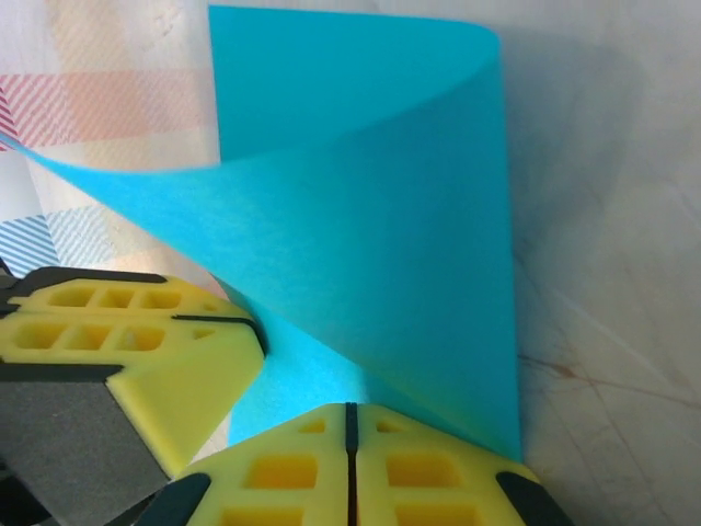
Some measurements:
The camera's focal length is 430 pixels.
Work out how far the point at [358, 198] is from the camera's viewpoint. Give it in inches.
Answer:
2.7 inches
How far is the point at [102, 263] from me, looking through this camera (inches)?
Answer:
12.2 inches
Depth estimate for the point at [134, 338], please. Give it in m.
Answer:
0.112 meters
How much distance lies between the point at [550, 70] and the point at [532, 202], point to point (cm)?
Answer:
1.5 centimeters
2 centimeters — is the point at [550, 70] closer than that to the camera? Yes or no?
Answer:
No
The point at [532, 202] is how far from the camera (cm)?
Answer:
5.3 centimeters
